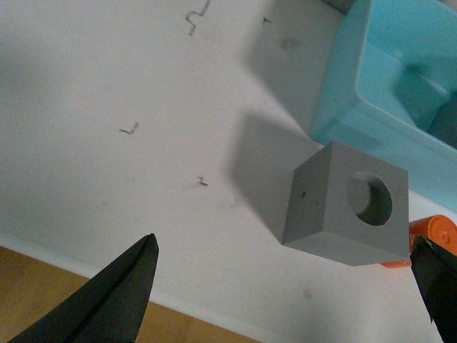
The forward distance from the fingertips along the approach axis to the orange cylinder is 15.1 cm.
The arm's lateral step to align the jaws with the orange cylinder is 16.9 cm right.
